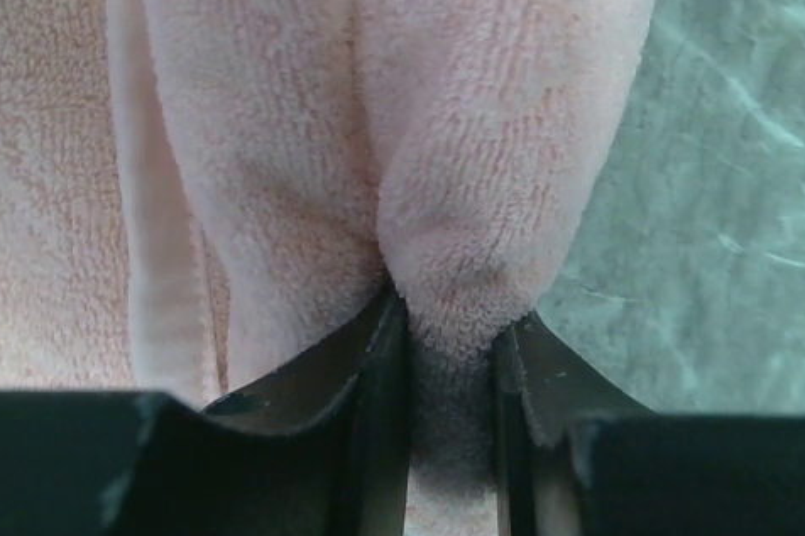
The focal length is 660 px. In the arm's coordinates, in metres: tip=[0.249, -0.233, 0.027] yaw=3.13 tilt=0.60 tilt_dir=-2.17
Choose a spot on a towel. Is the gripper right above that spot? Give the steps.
Towel: at (376, 9)
Spot straight below the gripper: (430, 244)
Gap right in the image ~ -0.018 m
Gap up in the image ~ 0.063 m
Image right, in the arm's axes = (cos(yaw), sin(yaw)) = (cos(3.13), sin(3.13)) = (-1.000, 0.012)
Image up, in the arm's axes = (-sin(yaw), cos(yaw)) = (-0.012, -1.000)
Move = gap right * image right + gap up * image up = -0.018 * (-1.000, 0.012) + 0.063 * (-0.012, -1.000) = (0.017, -0.063) m
New position = tip + move = (0.249, -0.233) + (0.017, -0.063) = (0.266, -0.296) m
Distance to move = sqrt(0.017**2 + (-0.063)**2) = 0.065 m
Lined up (within 0.02 m)? 0.065 >= 0.02, so no
